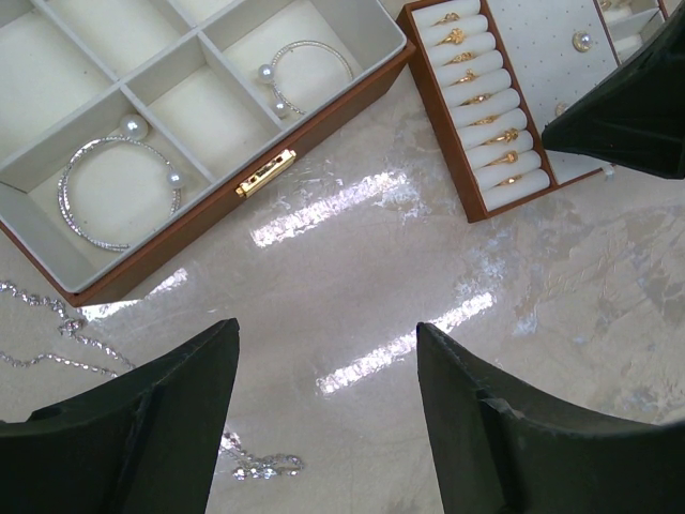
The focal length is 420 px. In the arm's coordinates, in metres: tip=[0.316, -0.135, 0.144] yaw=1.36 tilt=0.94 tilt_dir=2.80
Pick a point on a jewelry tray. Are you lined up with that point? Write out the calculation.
Jewelry tray: at (533, 31)
Going straight down, the gripper lands at: (299, 314)
Gap right in the picture ~ 0.164 m
Gap up in the picture ~ 0.203 m
Picture right, in the arm's axes = (cos(yaw), sin(yaw)) = (cos(1.36), sin(1.36)) = (0.209, 0.978)
Picture up, in the arm's axes = (-sin(yaw), cos(yaw)) = (-0.978, 0.209)
Move = gap right * picture right + gap up * picture up = 0.164 * (0.209, 0.978) + 0.203 * (-0.978, 0.209) = (-0.164, 0.203) m
Goal = tip + move = (0.316, -0.135) + (-0.164, 0.203) = (0.152, 0.068) m
Length of the move = sqrt((-0.164)**2 + 0.203**2) = 0.261 m
Lined up (within 0.02 m)? 0.261 >= 0.02, so no
